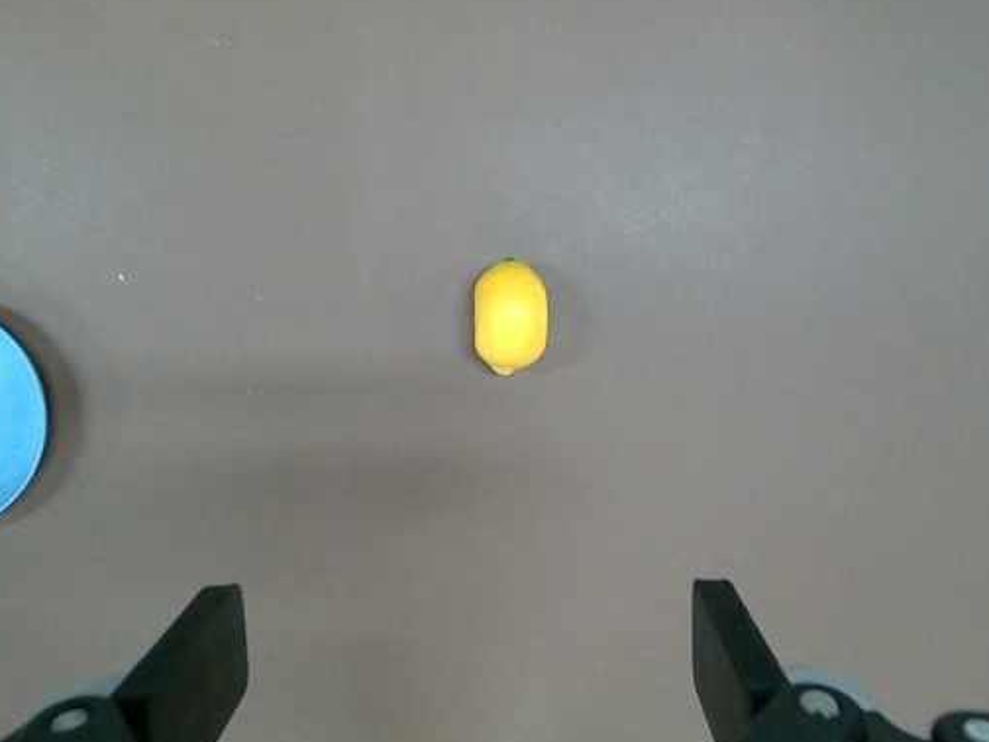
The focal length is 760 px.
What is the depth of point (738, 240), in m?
0.63
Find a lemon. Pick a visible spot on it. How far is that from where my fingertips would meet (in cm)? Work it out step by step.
Where the fingertips would meet: at (469, 595), depth ≈ 16.4 cm
Lemon: at (511, 301), depth ≈ 57.2 cm
Ahead = object depth - fingertip depth = 57.2 - 16.4 = 40.8 cm
Right of the fingertips ≈ 0.5 cm
Down from the fingertips ≈ -7.3 cm
Distance = √(ahead² + right² + down²) = √(40.8² + 0.5² + (-7.3)²) = 41.5 cm
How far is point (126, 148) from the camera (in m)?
0.63
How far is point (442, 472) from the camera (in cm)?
65.0
